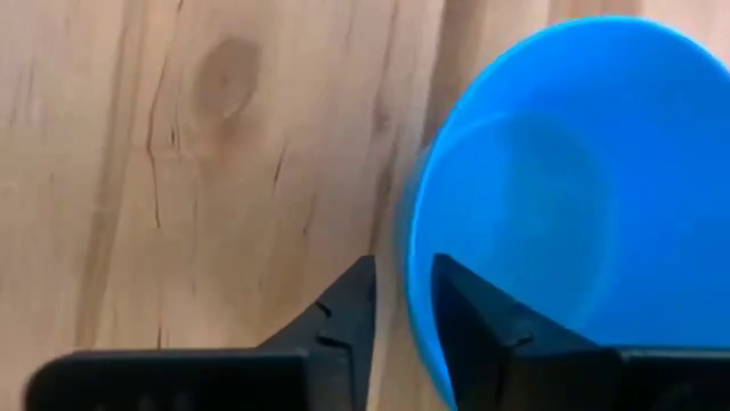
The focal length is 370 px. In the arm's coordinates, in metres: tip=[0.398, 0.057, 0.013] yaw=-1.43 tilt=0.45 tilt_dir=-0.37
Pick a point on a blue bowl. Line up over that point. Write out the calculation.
Blue bowl: at (566, 193)
Where the gripper would land: (387, 260)
Offset right in the image ≈ 0.063 m
Offset up in the image ≈ 0.024 m
Image right, in the arm's axes = (cos(yaw), sin(yaw)) = (cos(-1.43), sin(-1.43)) = (0.140, -0.990)
Image up, in the arm's axes = (-sin(yaw), cos(yaw)) = (0.990, 0.140)
Move = offset right · image right + offset up · image up = 0.063 · (0.140, -0.990) + 0.024 · (0.990, 0.140) = (0.033, -0.059) m
New position = tip + move = (0.398, 0.057) + (0.033, -0.059) = (0.431, -0.002) m
Length of the move = √(0.033² + (-0.059)²) = 0.068 m
Lined up already (within 0.02 m)? 0.068 ≥ 0.02, so no
